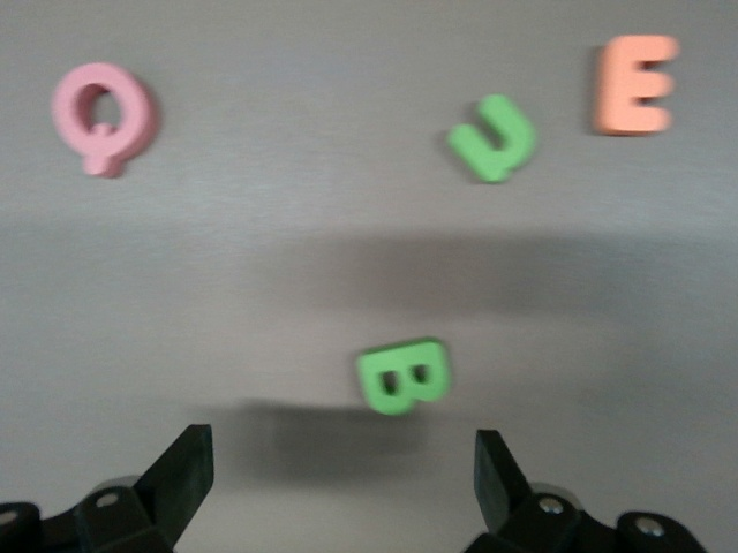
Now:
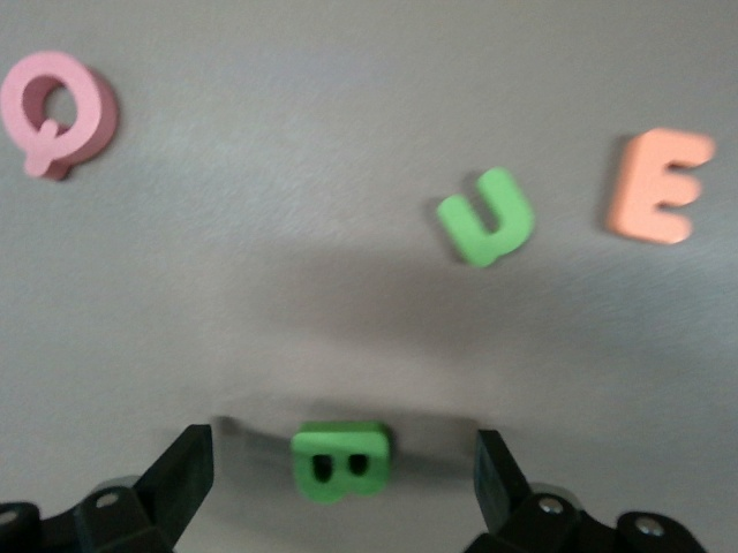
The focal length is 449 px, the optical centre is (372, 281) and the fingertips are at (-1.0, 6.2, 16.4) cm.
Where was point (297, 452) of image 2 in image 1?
[365, 373]
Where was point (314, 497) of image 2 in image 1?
[385, 407]
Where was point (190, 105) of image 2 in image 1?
[218, 93]
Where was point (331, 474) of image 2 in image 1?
[397, 387]
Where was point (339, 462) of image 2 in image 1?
[402, 375]
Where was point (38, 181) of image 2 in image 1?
[95, 179]
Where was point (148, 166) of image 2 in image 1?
[187, 155]
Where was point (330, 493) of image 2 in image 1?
[399, 402]
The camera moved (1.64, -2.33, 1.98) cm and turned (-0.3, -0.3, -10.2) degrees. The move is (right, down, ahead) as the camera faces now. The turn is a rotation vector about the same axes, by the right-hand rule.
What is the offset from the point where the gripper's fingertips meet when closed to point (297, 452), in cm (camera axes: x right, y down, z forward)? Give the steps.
Match in image 1: (365, 373)
Lens distortion: small
Corrected for the turn = (365, 373) rotated by (0.3, 0.3, 10.2) degrees = (351, 368)
Disparity in y = 368 − 452 = -84 px
Pixels from centre = 368 − 281 = 87 px
Depth = (focal length × move down − pixels from centre × move ahead) ÷ disparity = (449 × (-2.33) − 87 × 1.98) ÷ (-84) = (-1046.17 − 172.26) ÷ (-84) = -1218.43 ÷ (-84) = 14.5 cm
Right of the camera = (x − centre x) × depth ÷ focal length = (297 − 372) × 14.5 ÷ 449 = -2.4 cm
Down from the camera = (y − centre y) × depth ÷ focal length = (452 − 281) × 14.5 ÷ 449 = 5.5 cm
From the fingertips = (right, down, depth) − fingertips = (-2.4, 5.5, 14.5) − (-1.0, 6.2, 16.4) = (-1.4, -0.7, -1.9) cm
Would closing now pinch that exact spot? yes
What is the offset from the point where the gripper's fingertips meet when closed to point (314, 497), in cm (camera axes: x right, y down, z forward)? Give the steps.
Match in image 1: (385, 407)
Lens distortion: small
Corrected for the turn = (385, 407) rotated by (0.3, 0.3, 10.2) degrees = (365, 405)
Disparity in y = 405 − 497 = -92 px
Pixels from centre = 405 − 281 = 124 px
Depth = (focal length × move down − pixels from centre × move ahead) ÷ disparity = (449 × (-2.33) − 124 × 1.98) ÷ (-92) = (-1046.17 − 245.52) ÷ (-92) = -1291.69 ÷ (-92) = 14.0 cm
Right of the camera = (x − centre x) × depth ÷ focal length = (314 − 372) × 14.0 ÷ 449 = -1.8 cm
Down from the camera = (y − centre y) × depth ÷ focal length = (497 − 281) × 14.0 ÷ 449 = 6.7 cm
From the fingertips = (right, down, depth) − fingertips = (-1.8, 6.7, 14.0) − (-1.0, 6.2, 16.4) = (-0.8, 0.5, -2.4) cm
Would closing now pinch that exact spot? yes
